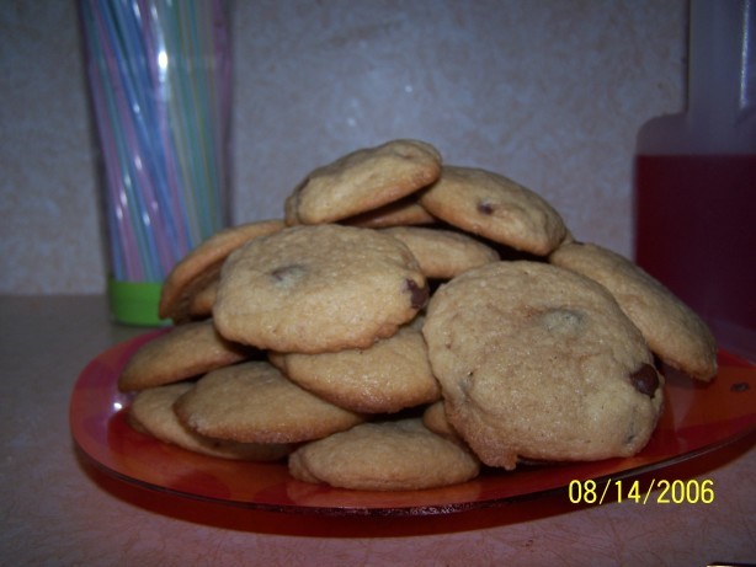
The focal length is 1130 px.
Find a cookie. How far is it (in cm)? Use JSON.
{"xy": [541, 367], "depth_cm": 32.8}
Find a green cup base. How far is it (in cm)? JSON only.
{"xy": [136, 303], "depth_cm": 55.8}
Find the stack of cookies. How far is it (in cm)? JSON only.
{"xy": [409, 332], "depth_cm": 35.7}
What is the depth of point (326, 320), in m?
0.341
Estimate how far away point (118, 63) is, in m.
0.514
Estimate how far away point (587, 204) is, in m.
0.607
